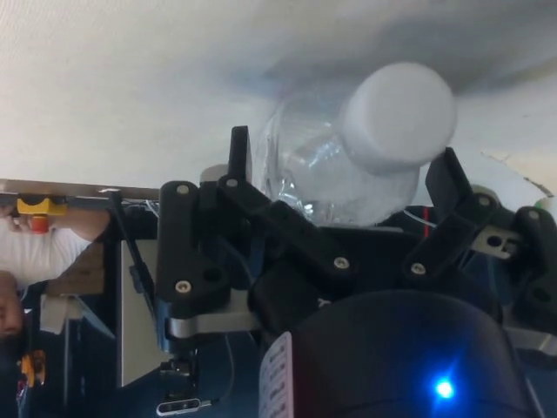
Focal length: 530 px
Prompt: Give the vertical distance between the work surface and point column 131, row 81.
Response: It's 0.000 m up.

